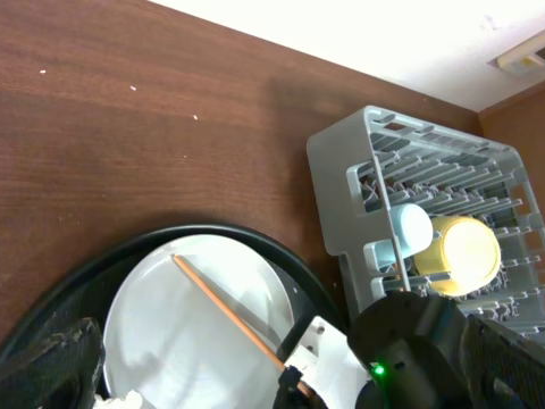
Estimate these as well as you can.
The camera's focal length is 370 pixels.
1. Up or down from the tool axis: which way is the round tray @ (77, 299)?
Down.
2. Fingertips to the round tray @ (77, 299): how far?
26.4 cm.
